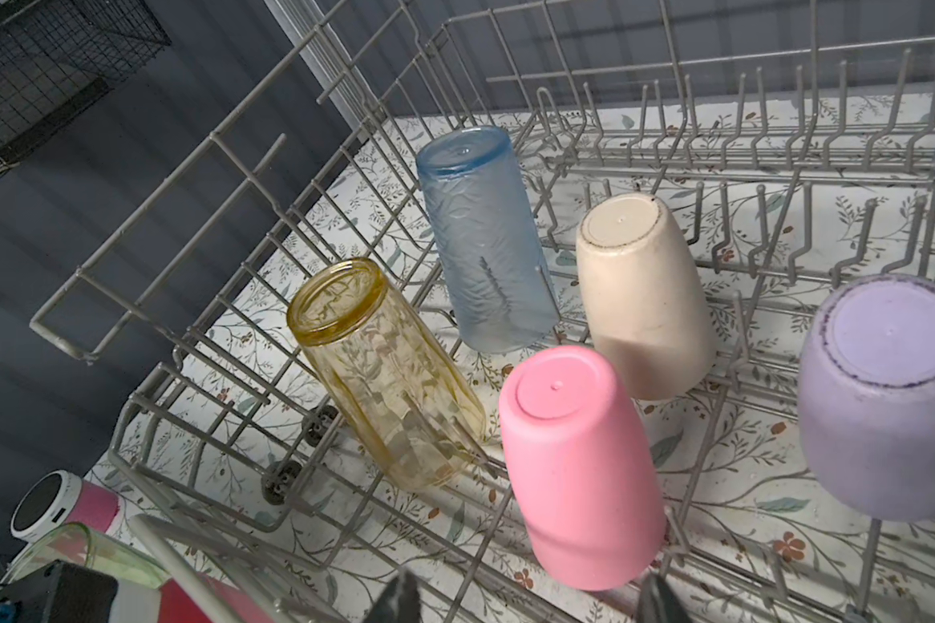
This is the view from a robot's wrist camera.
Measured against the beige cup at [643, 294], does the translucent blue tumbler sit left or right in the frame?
left
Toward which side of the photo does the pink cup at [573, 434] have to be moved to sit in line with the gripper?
left
